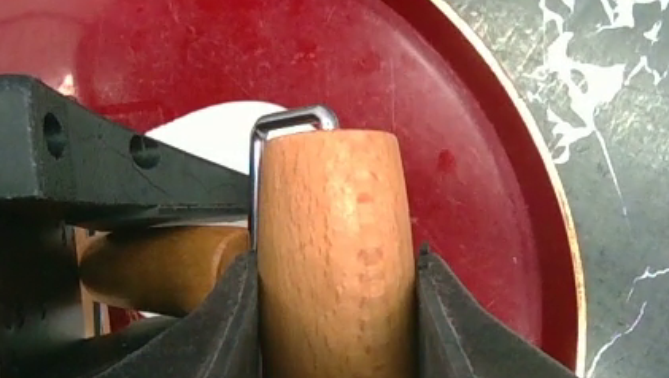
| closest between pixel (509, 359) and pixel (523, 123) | Pixel (509, 359) |
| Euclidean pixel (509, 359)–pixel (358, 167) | 4.7 cm |
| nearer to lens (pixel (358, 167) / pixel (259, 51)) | Pixel (358, 167) |
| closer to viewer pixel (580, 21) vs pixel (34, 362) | Pixel (34, 362) |
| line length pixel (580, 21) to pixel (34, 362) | 19.5 cm |
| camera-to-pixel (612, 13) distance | 23.1 cm |
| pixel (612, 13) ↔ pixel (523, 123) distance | 5.1 cm |
